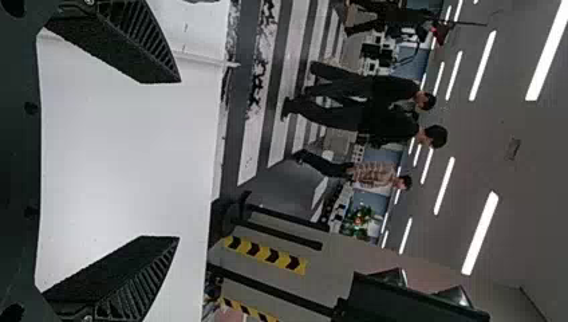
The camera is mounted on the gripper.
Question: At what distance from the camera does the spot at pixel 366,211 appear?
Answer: 1110 cm.

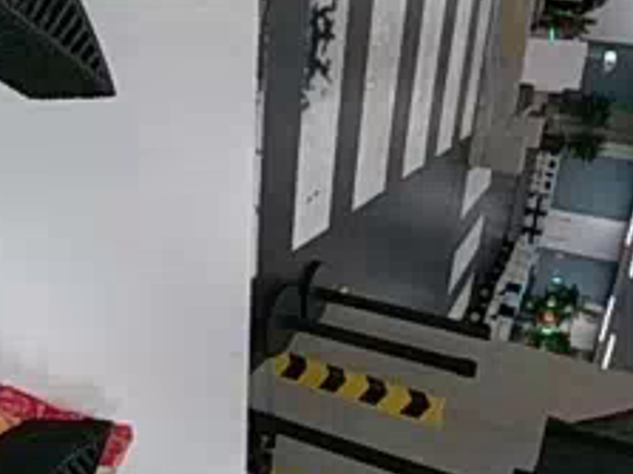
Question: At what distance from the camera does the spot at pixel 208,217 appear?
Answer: 64 cm.

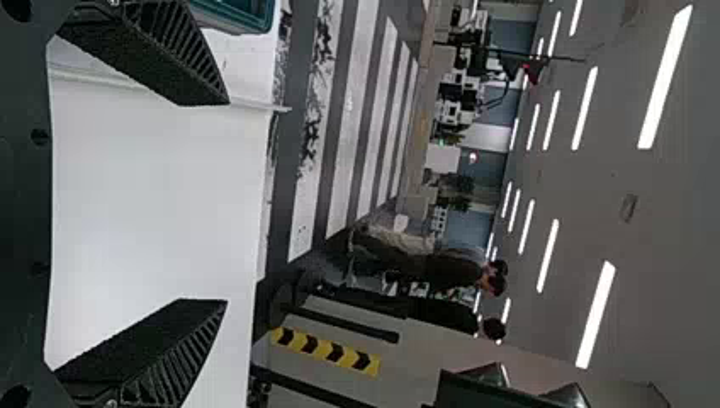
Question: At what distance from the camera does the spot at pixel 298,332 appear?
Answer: 264 cm.

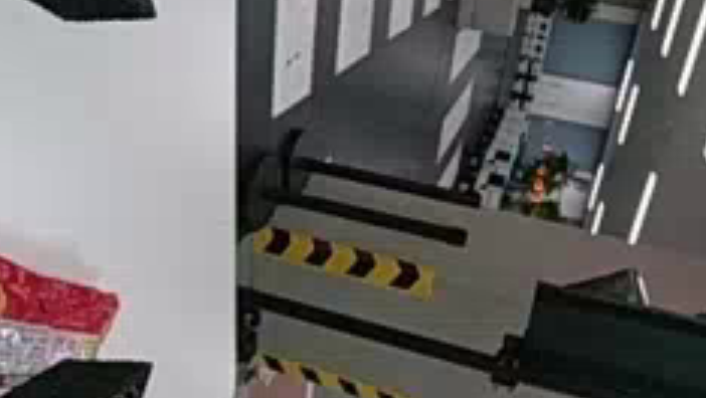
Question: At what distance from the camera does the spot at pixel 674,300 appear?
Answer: 267 cm.

